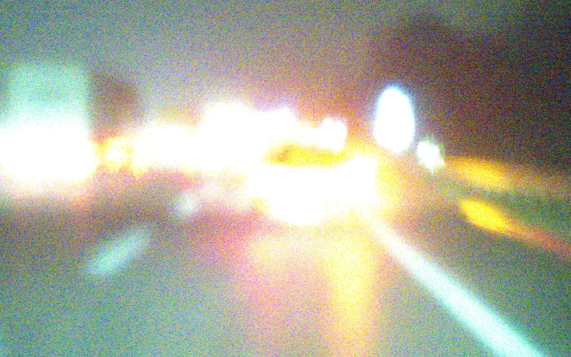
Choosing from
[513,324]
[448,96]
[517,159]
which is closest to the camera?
[513,324]

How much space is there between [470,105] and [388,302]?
67522mm

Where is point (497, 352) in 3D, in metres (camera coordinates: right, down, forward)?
(1.60, 1.30, 10.29)

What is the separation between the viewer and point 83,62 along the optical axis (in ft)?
145

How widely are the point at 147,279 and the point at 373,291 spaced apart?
290cm

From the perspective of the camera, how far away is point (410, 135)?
7971cm

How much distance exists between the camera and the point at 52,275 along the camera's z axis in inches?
600

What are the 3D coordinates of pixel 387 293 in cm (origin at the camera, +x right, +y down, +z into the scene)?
(99, 111, 1334)

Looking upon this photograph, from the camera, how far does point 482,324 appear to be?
37.3 ft

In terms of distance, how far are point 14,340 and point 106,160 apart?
34.7 m

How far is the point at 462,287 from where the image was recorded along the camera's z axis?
1429 cm

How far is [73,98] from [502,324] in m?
34.3

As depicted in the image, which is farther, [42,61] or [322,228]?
[42,61]

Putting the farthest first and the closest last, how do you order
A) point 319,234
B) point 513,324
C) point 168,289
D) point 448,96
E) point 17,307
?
point 448,96 > point 319,234 > point 168,289 > point 17,307 > point 513,324

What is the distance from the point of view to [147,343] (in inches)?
406

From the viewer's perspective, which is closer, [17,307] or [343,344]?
[343,344]

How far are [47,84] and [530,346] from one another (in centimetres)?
3586

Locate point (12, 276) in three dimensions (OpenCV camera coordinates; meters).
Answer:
(-3.04, 1.08, 15.24)

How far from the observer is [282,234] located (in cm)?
2030

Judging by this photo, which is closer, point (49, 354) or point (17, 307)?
point (49, 354)

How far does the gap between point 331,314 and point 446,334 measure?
1.34 meters

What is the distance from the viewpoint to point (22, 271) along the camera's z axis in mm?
15528

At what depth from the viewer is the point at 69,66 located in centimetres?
4438
